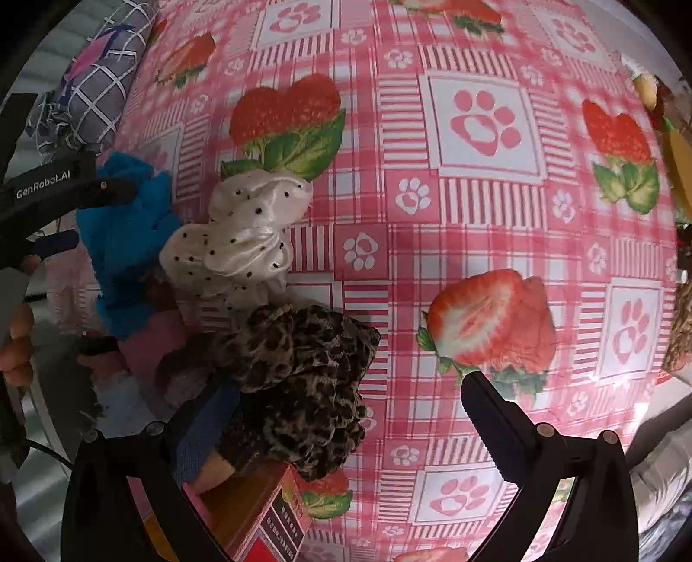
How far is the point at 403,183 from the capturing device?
129 millimetres

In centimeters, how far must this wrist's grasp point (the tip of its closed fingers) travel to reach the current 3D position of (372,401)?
3.3

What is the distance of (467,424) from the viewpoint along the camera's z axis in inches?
5.41

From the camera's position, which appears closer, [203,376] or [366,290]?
[203,376]

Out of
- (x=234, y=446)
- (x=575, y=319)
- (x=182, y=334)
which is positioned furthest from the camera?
(x=182, y=334)

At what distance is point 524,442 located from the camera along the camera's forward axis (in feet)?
0.191

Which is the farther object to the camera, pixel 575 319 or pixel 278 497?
pixel 278 497

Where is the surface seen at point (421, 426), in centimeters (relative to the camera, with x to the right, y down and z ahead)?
(4.4, 7.9, 14.3)

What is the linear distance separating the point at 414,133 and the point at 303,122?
65mm

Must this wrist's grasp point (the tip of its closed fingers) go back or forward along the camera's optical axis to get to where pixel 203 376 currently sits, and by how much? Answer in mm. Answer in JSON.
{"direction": "back", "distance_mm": 23}

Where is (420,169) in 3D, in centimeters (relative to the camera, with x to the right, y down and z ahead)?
(3.8, -6.7, 12.7)

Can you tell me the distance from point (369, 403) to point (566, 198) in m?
0.171

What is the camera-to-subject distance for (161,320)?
14.8 centimetres

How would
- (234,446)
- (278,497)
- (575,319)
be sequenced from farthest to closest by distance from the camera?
(278,497), (575,319), (234,446)

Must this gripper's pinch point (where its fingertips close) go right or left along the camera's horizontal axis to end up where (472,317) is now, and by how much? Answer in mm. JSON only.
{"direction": "right", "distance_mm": 65}

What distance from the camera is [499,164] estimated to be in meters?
0.117

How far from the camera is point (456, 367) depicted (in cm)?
13.5

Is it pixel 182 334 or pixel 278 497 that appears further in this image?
pixel 182 334

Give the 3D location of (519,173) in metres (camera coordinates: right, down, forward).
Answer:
(0.096, -0.068, 0.115)

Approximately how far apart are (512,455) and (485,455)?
0.103 meters

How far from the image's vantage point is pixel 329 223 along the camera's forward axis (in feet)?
0.456

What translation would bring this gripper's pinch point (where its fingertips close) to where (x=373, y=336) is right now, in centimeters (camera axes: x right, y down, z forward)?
(1.1, -1.5, 0.7)

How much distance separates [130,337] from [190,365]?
0.319 feet

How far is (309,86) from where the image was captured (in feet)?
0.425

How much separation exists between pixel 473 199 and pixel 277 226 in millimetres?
99

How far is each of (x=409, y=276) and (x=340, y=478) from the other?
5.83 inches

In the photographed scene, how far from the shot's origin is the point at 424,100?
0.119m
